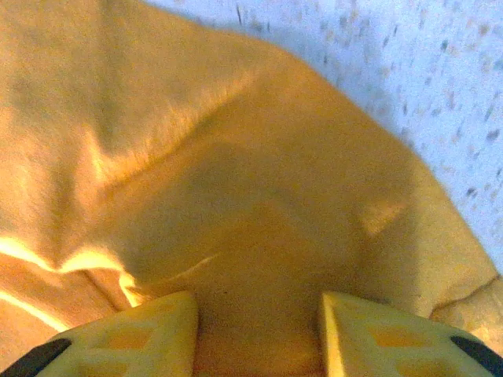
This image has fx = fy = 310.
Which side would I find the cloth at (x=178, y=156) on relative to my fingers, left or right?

I'm going with left.

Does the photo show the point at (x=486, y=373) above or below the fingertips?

The point at (x=486, y=373) appears below the fingertips in the photo.

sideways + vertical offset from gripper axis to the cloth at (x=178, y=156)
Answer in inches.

Move 0.9 in to the left and 1.6 in up.

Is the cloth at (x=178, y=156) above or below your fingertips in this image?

The cloth at (x=178, y=156) appears above the fingertips in the image.

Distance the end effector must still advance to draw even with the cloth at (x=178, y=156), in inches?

Approx. 0.8 in.

